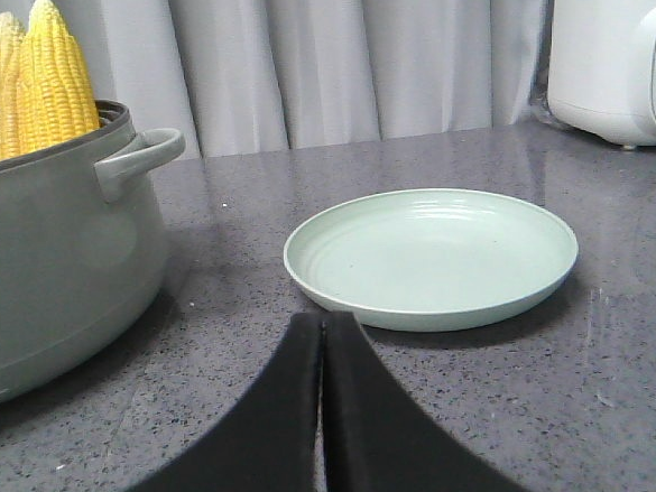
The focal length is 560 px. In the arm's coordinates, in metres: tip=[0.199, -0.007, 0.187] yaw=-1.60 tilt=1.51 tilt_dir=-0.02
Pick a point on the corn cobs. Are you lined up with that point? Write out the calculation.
Corn cobs: pixel (49, 75)
Where the gripper would land if lowered straight down: below the image
Gap right in the image ≈ -0.178 m
Gap up in the image ≈ 0.284 m
Image right, in the arm's axes = (cos(yaw), sin(yaw)) = (cos(-1.60), sin(-1.60)) = (-0.029, -1.000)
Image up, in the arm's axes = (-sin(yaw), cos(yaw)) = (1.000, -0.029)
Move = gap right * image right + gap up * image up = -0.178 * (-0.029, -1.000) + 0.284 * (1.000, -0.029) = (0.289, 0.170) m
New position = tip + move = (0.199, -0.007) + (0.289, 0.170) = (0.488, 0.163) m
Length of the move = sqrt(0.289^2 + 0.170^2) = 0.335 m
Lined up (within 0.02 m)? 0.335 >= 0.02, so no
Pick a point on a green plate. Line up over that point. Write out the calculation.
Green plate: pixel (431, 257)
Where the gripper would land if lowered straight down: below the image
Gap right in the image ≈ 0.070 m
Gap up in the image ≈ 0.267 m
Image right, in the arm's axes = (cos(yaw), sin(yaw)) = (cos(-1.60), sin(-1.60)) = (-0.029, -1.000)
Image up, in the arm's axes = (-sin(yaw), cos(yaw)) = (1.000, -0.029)
Move = gap right * image right + gap up * image up = 0.070 * (-0.029, -1.000) + 0.267 * (1.000, -0.029) = (0.265, -0.078) m
New position = tip + move = (0.199, -0.007) + (0.265, -0.078) = (0.464, -0.085) m
Length of the move = sqrt(0.265^2 + (-0.078)^2) = 0.276 m
Lined up before the move (within 0.02 m)? 0.276 >= 0.02, so no
